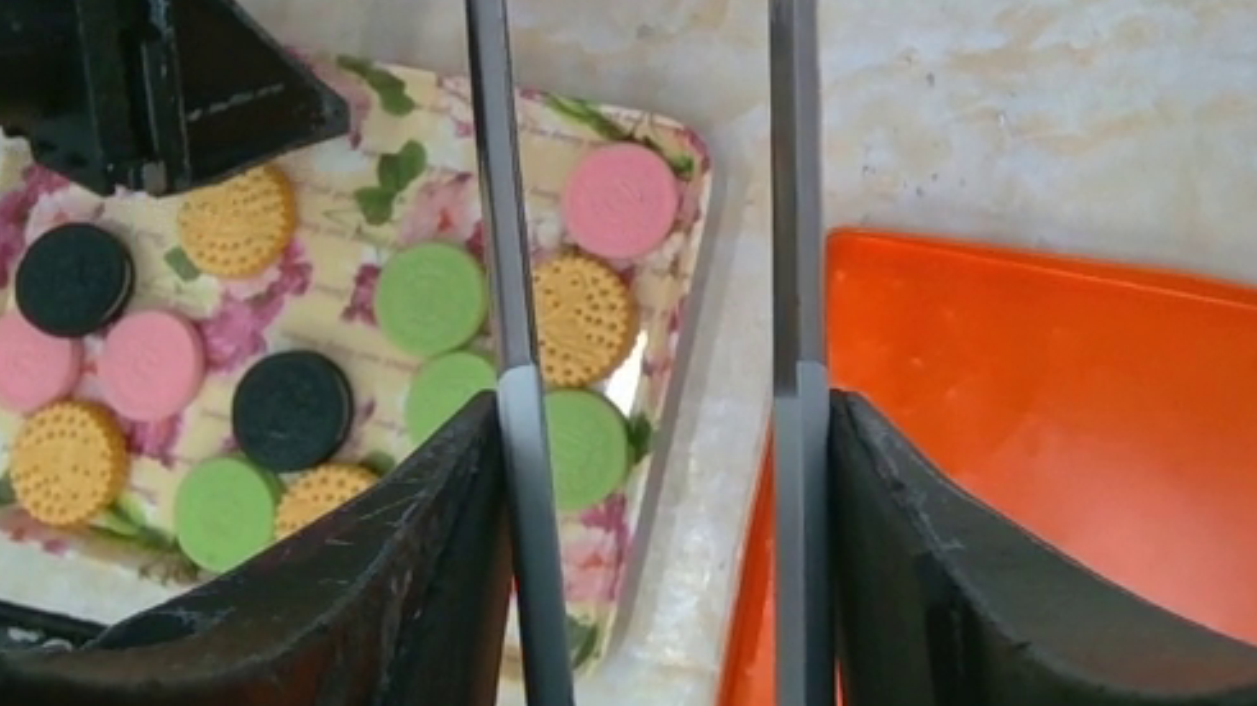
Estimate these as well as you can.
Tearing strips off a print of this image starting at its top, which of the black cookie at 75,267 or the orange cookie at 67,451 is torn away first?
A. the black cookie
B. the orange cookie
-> A
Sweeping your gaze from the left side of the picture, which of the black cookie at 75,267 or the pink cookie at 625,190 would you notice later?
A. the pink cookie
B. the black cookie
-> A
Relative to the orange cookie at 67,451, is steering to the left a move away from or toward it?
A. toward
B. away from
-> A
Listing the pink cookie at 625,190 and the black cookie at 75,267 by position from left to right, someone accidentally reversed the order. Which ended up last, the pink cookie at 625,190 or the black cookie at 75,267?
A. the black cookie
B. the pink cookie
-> A
